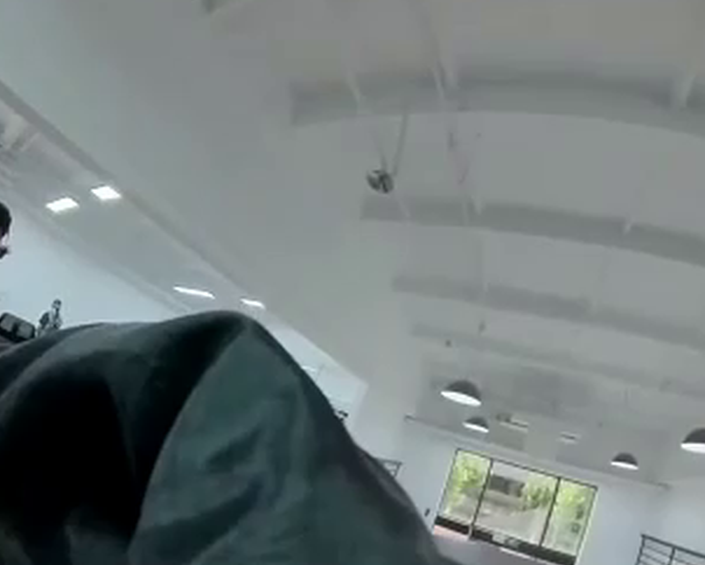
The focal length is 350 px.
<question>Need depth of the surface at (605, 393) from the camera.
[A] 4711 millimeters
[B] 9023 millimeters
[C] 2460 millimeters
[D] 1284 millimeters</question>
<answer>[A]</answer>
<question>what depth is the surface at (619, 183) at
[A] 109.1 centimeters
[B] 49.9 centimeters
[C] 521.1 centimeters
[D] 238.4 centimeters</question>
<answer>[D]</answer>
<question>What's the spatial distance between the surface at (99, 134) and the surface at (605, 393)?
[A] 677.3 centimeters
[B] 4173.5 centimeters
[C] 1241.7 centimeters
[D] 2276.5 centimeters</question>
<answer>[A]</answer>
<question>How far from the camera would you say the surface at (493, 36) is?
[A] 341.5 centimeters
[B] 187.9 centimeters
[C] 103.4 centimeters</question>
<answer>[B]</answer>
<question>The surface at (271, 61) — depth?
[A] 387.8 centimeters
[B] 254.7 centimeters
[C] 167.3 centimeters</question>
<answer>[B]</answer>
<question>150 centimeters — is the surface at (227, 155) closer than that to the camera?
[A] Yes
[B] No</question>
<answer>[B]</answer>
